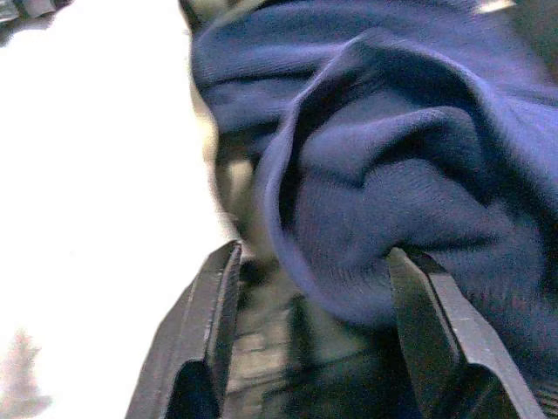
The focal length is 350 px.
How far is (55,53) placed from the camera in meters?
0.14

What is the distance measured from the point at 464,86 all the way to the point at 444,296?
5.6 centimetres

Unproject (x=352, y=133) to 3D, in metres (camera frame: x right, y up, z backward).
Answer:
(0.021, 0.021, -0.104)

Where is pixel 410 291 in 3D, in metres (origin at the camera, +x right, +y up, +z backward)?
(0.032, -0.022, -0.087)

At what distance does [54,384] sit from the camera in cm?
11.3

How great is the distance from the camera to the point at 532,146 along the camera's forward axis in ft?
0.29

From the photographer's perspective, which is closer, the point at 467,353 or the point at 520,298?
the point at 467,353

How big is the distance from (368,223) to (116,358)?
0.313ft

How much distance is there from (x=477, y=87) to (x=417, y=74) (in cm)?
1.8

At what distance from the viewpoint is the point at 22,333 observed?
0.358 ft

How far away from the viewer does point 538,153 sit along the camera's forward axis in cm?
8.8

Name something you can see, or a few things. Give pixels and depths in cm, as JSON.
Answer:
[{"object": "navy sweater", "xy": [391, 175], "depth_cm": 10.1}]

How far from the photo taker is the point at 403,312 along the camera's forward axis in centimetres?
9.0

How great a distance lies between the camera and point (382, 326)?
106mm

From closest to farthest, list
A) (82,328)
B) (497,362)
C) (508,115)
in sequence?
(497,362)
(508,115)
(82,328)

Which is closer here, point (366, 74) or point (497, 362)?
point (497, 362)

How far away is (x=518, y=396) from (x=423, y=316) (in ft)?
0.07

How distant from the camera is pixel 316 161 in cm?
11.2
